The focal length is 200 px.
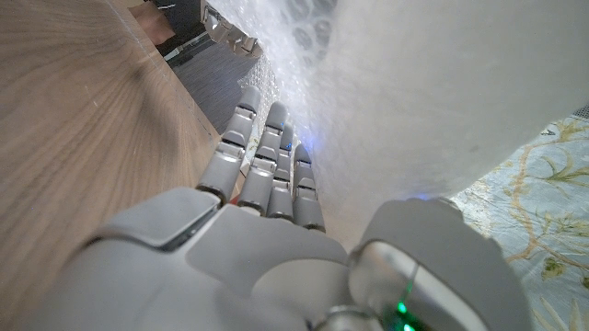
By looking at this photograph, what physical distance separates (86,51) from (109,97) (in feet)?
0.230

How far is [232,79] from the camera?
1.726 metres

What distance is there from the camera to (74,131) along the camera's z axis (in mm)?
159

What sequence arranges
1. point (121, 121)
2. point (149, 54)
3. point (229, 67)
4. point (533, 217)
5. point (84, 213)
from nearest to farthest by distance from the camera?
point (84, 213) → point (121, 121) → point (533, 217) → point (149, 54) → point (229, 67)

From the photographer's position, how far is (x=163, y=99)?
430 millimetres

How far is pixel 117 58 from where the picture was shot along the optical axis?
0.327m

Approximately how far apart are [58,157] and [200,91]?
1699 mm

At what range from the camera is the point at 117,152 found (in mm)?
192

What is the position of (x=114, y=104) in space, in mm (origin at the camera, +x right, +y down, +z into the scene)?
(-214, -74, 239)

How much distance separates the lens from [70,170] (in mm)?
136

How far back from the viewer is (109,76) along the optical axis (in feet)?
0.887

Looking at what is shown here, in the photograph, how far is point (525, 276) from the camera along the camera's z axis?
1.260 ft

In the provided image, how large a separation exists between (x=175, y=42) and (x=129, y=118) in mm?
1333

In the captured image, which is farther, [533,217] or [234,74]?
[234,74]

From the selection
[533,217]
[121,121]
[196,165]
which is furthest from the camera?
[533,217]

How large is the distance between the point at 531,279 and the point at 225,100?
1.855 meters

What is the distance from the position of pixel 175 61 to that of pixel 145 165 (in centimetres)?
163.3

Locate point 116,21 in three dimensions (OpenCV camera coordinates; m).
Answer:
(-0.386, -0.297, 0.434)

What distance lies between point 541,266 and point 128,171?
0.665 metres

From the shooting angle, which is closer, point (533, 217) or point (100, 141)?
point (100, 141)

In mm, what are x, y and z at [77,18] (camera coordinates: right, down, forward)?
(-302, -195, 280)

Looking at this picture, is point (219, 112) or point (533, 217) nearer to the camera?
point (533, 217)

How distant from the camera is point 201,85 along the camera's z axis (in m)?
1.605
